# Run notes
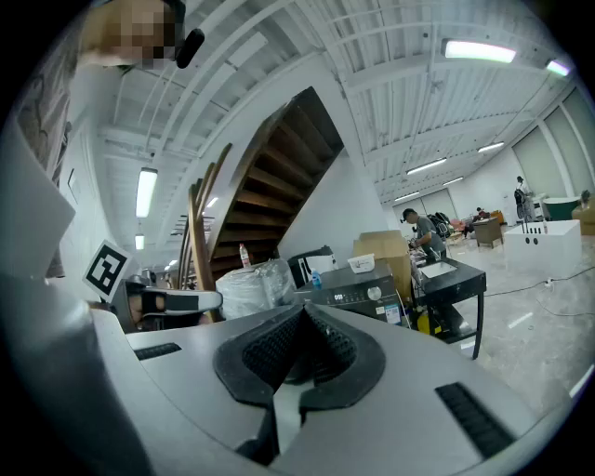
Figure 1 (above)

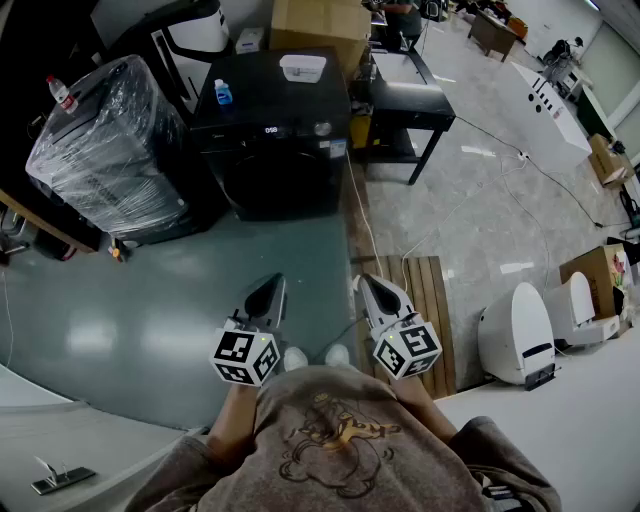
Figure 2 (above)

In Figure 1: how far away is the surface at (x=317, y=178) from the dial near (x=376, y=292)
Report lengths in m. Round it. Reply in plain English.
It comes to 1.9 m.

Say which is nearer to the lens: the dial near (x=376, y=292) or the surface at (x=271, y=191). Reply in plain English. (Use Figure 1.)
That would be the dial near (x=376, y=292).

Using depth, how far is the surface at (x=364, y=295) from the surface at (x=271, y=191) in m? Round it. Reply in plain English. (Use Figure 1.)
About 1.5 m.

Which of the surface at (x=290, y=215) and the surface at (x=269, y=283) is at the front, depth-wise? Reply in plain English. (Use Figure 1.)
The surface at (x=269, y=283) sits closer.

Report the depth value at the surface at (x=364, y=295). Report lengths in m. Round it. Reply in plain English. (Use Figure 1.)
0.6 m from the camera.

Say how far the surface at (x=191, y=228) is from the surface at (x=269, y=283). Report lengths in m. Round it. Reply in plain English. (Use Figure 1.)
That's roughly 1.3 m.

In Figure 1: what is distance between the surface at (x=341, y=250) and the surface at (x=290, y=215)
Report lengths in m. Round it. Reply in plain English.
I'd say 1.0 m.

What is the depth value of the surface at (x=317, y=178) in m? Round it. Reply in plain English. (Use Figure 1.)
Close to 2.1 m.

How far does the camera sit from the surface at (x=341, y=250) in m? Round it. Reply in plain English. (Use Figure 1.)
The camera is 2.1 m from the surface at (x=341, y=250).

